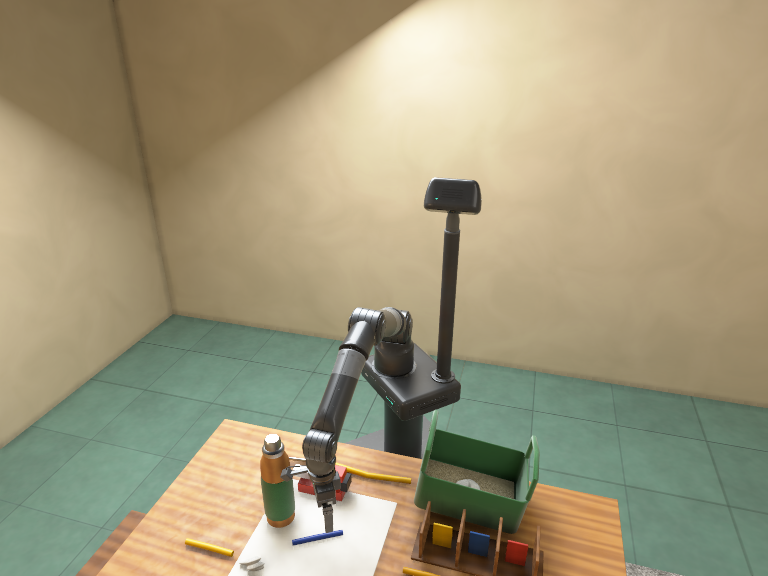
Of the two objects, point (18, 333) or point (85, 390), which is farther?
point (85, 390)

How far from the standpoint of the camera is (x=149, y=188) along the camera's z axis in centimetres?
371.7

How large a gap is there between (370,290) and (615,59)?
1883mm

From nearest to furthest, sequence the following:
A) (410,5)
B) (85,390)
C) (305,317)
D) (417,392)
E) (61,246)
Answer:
(417,392) < (410,5) < (61,246) < (85,390) < (305,317)

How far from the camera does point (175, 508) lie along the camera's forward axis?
1.621m

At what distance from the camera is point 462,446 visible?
1686 mm

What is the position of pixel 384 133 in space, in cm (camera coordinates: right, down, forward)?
(0.3, -87.0, 311.4)

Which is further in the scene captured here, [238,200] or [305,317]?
[305,317]

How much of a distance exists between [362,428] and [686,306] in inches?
75.44

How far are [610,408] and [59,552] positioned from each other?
283.8 centimetres

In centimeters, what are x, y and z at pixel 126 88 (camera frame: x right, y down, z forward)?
(-158.7, -122.9, 340.9)

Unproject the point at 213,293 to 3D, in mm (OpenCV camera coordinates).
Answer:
(-1220, 39, 3959)

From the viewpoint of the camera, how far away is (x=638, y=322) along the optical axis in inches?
125.40

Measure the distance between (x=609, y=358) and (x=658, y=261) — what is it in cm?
67.0

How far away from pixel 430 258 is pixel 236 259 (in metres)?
1.351

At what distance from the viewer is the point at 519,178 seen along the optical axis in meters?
3.017

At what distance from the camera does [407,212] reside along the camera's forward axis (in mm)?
3282

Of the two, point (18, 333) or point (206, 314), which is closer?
point (18, 333)

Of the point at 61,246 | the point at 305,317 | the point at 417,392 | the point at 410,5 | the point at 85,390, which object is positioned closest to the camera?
the point at 417,392

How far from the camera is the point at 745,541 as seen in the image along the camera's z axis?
2.391 metres

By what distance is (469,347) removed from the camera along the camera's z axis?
11.708ft

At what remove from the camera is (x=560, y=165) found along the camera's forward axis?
2.929 m

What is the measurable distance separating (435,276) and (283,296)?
1.087 metres
